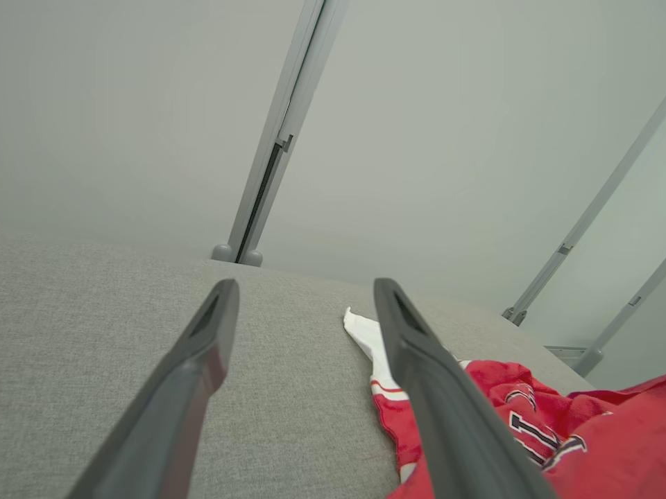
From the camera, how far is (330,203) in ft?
2.609

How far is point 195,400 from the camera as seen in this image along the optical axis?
6.9cm

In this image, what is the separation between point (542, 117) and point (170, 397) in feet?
3.485

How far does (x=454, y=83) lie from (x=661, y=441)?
711mm

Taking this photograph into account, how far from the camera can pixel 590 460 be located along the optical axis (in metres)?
0.266

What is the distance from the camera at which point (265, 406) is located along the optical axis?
0.236 m

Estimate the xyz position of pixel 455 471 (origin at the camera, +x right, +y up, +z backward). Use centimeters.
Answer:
(2.1, -3.8, -5.8)

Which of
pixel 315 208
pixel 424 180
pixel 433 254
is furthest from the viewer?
pixel 433 254

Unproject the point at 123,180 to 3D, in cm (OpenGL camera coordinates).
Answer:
(-38.4, 12.7, -60.8)

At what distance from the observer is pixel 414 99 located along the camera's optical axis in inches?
29.33

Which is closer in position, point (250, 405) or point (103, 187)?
point (250, 405)

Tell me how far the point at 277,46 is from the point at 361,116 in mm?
212

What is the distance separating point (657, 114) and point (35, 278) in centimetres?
148.3

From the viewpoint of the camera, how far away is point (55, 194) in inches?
22.67

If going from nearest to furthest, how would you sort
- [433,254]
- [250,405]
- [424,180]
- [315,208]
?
[250,405], [315,208], [424,180], [433,254]

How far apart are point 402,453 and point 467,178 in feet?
2.612

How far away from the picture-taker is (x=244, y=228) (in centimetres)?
75.1

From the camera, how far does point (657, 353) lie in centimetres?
104.3

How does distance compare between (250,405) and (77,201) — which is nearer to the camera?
(250,405)

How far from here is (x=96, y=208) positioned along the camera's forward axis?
0.612 meters

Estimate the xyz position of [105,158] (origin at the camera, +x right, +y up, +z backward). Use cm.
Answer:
(-40.1, 16.1, -58.0)

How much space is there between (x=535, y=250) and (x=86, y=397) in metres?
1.260

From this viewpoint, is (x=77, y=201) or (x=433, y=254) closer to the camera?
(x=77, y=201)
